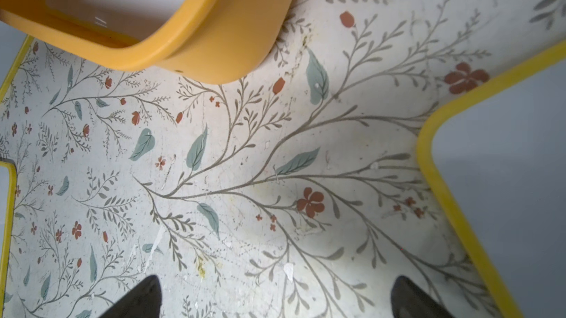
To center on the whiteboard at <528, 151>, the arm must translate right.
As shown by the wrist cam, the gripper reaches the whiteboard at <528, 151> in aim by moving up.
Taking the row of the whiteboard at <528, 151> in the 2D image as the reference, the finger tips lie below it.
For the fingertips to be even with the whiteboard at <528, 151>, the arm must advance 2.4cm.
